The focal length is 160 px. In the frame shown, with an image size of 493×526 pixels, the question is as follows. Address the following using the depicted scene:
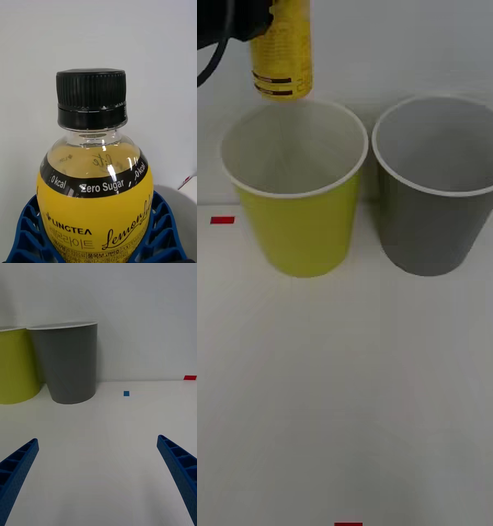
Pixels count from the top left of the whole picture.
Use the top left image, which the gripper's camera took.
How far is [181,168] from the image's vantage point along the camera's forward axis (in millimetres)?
574

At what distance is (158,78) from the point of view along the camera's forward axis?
0.337 meters

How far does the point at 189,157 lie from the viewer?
57.0cm

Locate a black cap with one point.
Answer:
(91, 98)

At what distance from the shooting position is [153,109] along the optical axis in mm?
364

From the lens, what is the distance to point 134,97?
12.88 inches

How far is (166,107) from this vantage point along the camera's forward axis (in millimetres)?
384
